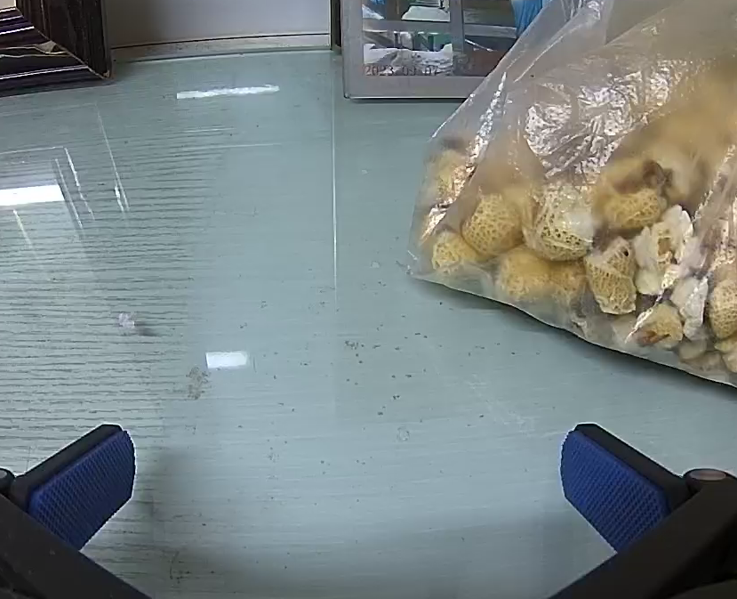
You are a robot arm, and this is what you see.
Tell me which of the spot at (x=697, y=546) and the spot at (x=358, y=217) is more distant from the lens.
The spot at (x=358, y=217)
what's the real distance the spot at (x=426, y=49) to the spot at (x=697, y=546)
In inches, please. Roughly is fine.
About 11 inches
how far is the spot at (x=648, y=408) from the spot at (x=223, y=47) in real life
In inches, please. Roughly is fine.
About 13 inches
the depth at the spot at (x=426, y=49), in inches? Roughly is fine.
About 12 inches
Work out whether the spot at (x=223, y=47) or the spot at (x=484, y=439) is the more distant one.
The spot at (x=223, y=47)
